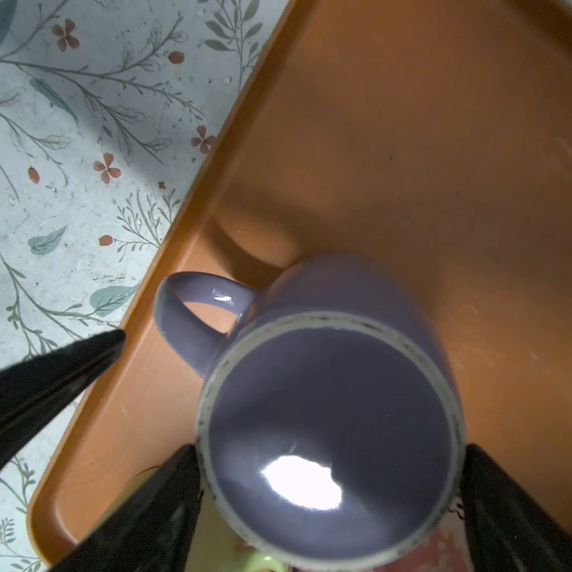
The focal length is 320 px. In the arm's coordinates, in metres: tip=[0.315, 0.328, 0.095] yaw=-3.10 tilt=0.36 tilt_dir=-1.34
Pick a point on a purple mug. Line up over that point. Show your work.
Purple mug: pixel (330, 432)
Going straight down, the gripper lands at: (327, 462)
Error right in the image ≈ 0.000 m
Error up in the image ≈ 0.012 m
Image right, in the arm's axes = (cos(yaw), sin(yaw)) = (cos(-3.10), sin(-3.10)) = (-0.999, -0.042)
Image up, in the arm's axes = (-sin(yaw), cos(yaw)) = (0.042, -0.999)
Move = error right * image right + error up * image up = 0.000 * (-0.999, -0.042) + 0.012 * (0.042, -0.999) = (0.001, -0.012) m
Target = tip + move = (0.315, 0.328) + (0.001, -0.012) = (0.316, 0.316) m
Length of the move = sqrt(0.001^2 + (-0.012)^2) = 0.012 m
Lined up before the move (within 0.02 m)? 0.012 < 0.02, so yes
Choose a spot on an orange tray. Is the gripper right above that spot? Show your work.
Orange tray: pixel (457, 139)
Going straight down, the gripper lands at: (327, 462)
Error right in the image ≈ 0.057 m
Error up in the image ≈ 0.106 m
Image right, in the arm's axes = (cos(yaw), sin(yaw)) = (cos(-3.10), sin(-3.10)) = (-0.999, -0.042)
Image up, in the arm's axes = (-sin(yaw), cos(yaw)) = (0.042, -0.999)
Move = error right * image right + error up * image up = 0.057 * (-0.999, -0.042) + 0.106 * (0.042, -0.999) = (-0.052, -0.108) m
Target = tip + move = (0.315, 0.328) + (-0.052, -0.108) = (0.263, 0.220) m
Length of the move = sqrt((-0.052)^2 + (-0.108)^2) = 0.120 m
Lined up (within 0.02 m)? 0.120 >= 0.02, so no
